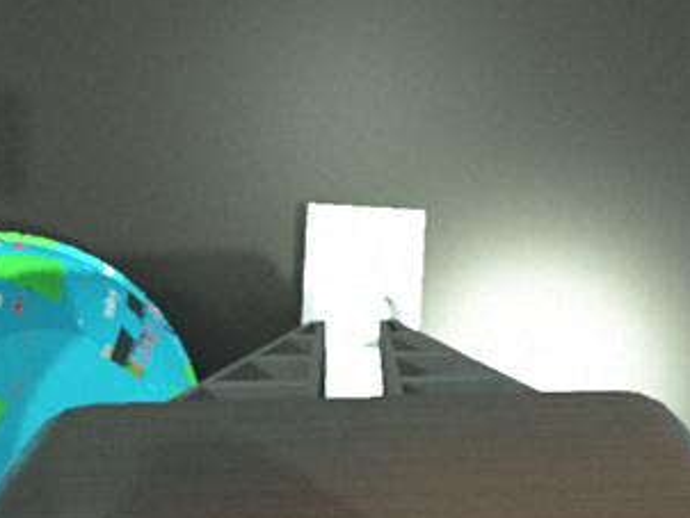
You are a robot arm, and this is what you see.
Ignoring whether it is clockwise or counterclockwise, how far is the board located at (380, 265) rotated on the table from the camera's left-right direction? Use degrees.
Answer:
about 87 degrees
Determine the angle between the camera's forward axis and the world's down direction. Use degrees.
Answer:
about 5 degrees
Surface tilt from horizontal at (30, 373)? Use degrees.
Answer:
about 0 degrees
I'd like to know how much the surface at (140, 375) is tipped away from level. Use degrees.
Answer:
about 42 degrees
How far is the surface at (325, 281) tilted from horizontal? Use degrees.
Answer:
about 0 degrees
